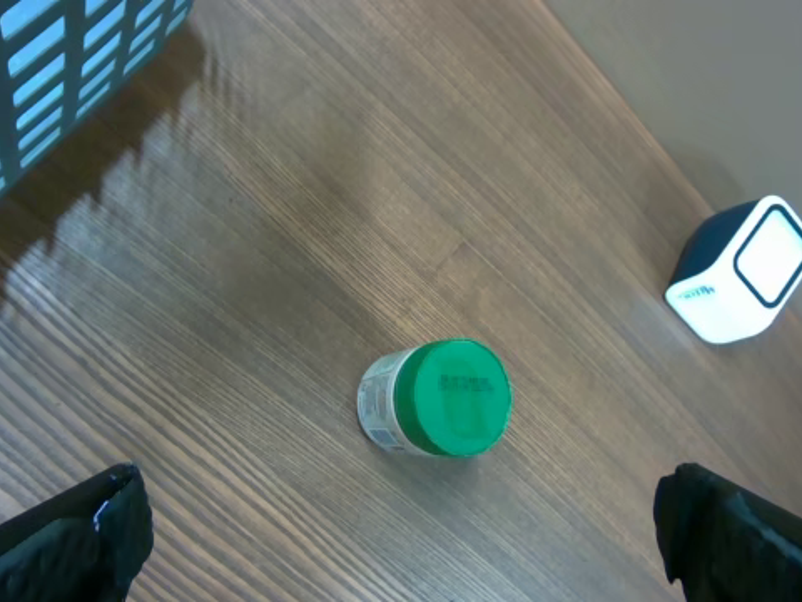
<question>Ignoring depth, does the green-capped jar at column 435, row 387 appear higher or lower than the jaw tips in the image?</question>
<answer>In the image, the green-capped jar at column 435, row 387 appears higher than the jaw tips.</answer>
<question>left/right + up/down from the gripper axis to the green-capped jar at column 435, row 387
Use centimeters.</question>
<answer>Move 1.3 cm right and 10.0 cm down.</answer>
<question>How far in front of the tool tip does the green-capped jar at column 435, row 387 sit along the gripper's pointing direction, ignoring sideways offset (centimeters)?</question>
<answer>It's 17.5 cm.</answer>
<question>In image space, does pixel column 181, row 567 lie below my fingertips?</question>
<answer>Yes.</answer>
